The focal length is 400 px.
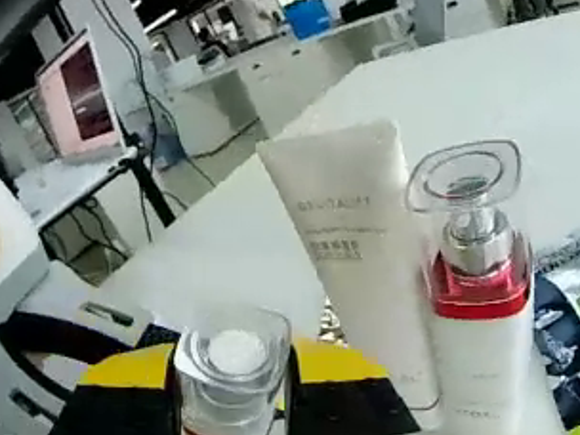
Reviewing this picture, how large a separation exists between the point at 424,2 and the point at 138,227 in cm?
195.5

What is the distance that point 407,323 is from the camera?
0.159 m

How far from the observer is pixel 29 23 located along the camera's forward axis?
54.1 centimetres

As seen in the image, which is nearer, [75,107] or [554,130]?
[554,130]

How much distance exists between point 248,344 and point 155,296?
1.324 ft

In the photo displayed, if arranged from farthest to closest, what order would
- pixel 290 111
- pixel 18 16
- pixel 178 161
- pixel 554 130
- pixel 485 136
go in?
1. pixel 178 161
2. pixel 290 111
3. pixel 18 16
4. pixel 485 136
5. pixel 554 130

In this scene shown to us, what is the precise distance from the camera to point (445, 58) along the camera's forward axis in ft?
2.811

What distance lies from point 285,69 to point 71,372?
267.5 centimetres

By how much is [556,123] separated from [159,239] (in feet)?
1.971

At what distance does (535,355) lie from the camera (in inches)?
8.31

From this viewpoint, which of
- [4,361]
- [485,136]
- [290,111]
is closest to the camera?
[4,361]

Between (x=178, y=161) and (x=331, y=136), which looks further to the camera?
(x=178, y=161)

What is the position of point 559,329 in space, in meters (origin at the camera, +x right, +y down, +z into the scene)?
(0.177, 0.077, 0.214)

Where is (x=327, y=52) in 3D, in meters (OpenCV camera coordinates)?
(0.271, -1.095, 2.551)

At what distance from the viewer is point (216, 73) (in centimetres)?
316.8

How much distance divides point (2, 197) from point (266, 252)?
34.9cm

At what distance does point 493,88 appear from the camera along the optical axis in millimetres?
585

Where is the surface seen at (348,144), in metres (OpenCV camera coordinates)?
(0.020, -0.024, 0.133)

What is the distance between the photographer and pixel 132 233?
6.465ft

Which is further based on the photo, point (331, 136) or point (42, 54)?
point (42, 54)

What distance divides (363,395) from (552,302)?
0.225 meters

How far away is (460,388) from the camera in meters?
0.153

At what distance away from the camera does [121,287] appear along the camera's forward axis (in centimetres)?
53.0
